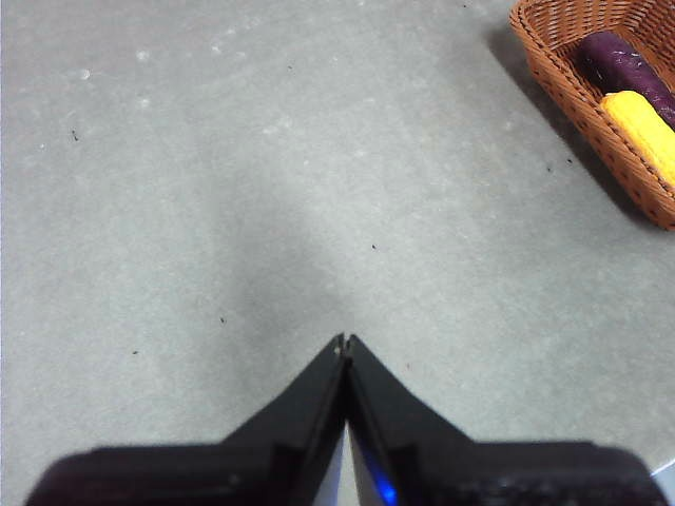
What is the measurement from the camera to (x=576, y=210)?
451 mm

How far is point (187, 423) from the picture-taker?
0.37 meters

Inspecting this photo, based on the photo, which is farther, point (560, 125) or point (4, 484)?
point (560, 125)

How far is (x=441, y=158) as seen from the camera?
47.8 centimetres

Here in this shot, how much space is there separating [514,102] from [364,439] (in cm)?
49.1

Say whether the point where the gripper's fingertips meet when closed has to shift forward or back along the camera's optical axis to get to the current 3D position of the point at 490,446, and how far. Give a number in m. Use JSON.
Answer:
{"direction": "back", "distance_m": 0.076}

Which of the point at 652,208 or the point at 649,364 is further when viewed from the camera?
the point at 652,208

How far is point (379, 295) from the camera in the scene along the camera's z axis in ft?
1.36

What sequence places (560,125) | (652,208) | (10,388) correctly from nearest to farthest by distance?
(10,388), (652,208), (560,125)

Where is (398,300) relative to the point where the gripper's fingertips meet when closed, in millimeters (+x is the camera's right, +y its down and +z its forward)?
(46, 14, 280)

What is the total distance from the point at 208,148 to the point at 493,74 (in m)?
0.32

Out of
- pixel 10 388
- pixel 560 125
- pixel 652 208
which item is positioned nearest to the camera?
pixel 10 388

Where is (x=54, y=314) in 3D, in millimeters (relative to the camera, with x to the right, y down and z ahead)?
(-248, 52, 410)

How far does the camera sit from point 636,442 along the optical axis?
36.2 centimetres

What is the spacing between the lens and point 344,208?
45.4 cm

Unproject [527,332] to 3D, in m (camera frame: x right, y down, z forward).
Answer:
(0.152, 0.066, 0.399)

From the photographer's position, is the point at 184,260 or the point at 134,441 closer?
the point at 134,441

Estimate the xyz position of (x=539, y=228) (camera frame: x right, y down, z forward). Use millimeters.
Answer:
(179, -24, 442)

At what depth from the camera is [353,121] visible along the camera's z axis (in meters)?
0.50

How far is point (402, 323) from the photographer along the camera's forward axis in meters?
0.40

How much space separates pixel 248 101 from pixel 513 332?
35.3cm

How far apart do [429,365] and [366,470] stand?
1.000ft

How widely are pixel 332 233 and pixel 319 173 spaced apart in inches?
2.72

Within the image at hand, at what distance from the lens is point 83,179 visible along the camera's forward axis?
1.547ft

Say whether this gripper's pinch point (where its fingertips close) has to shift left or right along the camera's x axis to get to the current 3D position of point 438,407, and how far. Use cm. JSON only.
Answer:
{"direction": "right", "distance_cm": 7.2}

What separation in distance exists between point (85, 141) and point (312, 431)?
506 millimetres

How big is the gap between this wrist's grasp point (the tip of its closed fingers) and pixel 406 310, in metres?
0.28
